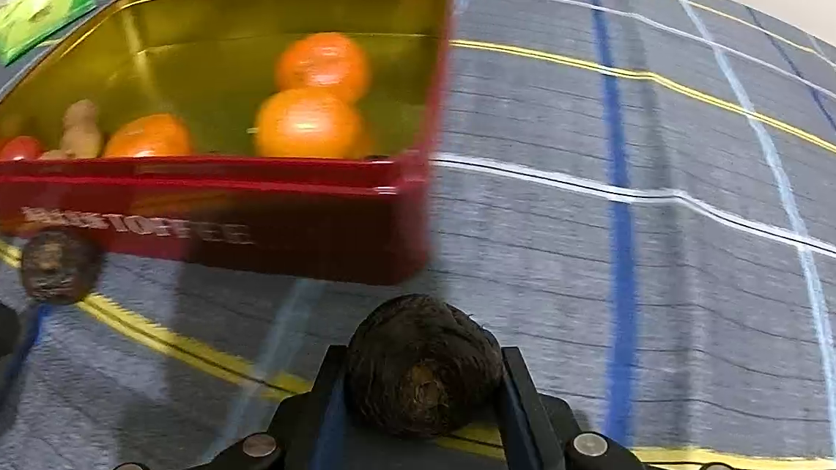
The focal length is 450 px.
* **width of the dark round fruit at pixel 423,366:** 3.5 cm.
* **the dark round fruit at pixel 423,366 depth from viewpoint:** 10.1 cm.
